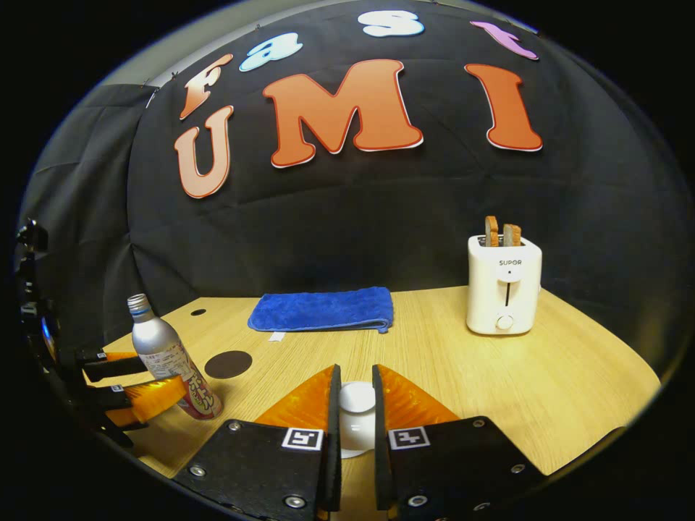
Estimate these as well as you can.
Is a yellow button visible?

Nope

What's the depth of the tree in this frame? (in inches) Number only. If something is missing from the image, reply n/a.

n/a

